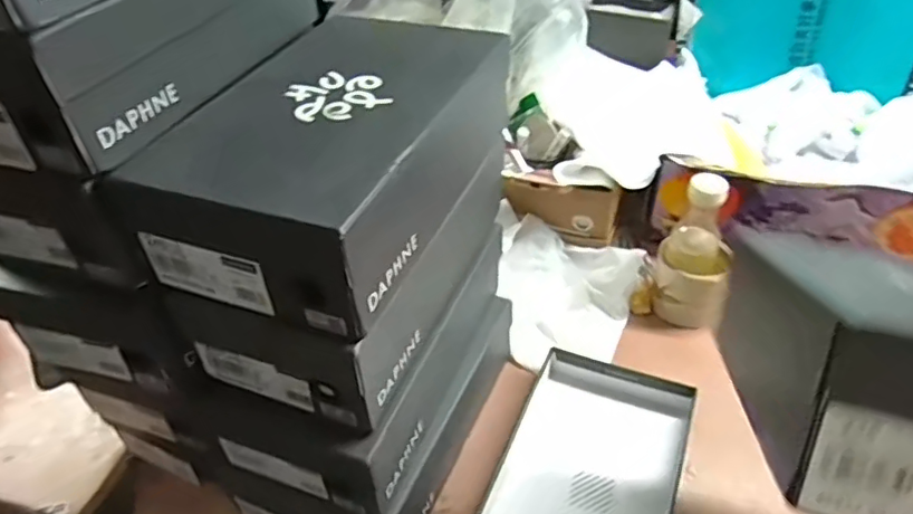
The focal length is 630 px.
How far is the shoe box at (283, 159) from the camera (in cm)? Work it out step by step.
Edge pixels: (160, 283), (506, 36)
True size ≈ 33.5 cm
Size in the image = sqrt((506 - 160)^2 + (283 - 36)^2) = 425 px
Depth = focal length * true size / size in the image = 630 * 33.5 / 425 = 49.7 cm
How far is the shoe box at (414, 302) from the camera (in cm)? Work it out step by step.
Edge pixels: (164, 302), (502, 157)
True size ≈ 32.5 cm
Size in the image = sqrt((502 - 164)^2 + (302 - 157)^2) = 368 px
Depth = focal length * true size / size in the image = 630 * 32.5 / 368 = 55.6 cm
